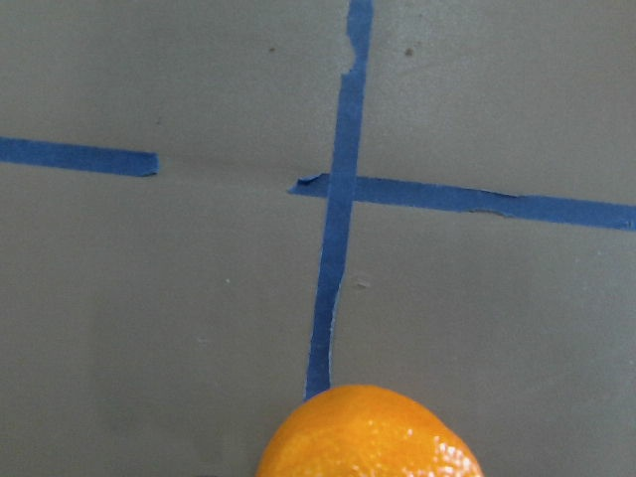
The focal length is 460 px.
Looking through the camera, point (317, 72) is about 187 mm away.
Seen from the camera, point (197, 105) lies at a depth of 185 mm.
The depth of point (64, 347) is 176 mm.
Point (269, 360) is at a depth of 177 mm.
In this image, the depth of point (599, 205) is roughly 183 mm.
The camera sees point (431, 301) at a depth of 179 mm.
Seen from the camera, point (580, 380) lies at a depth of 177 mm.
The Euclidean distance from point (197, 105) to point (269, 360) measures 105 mm.
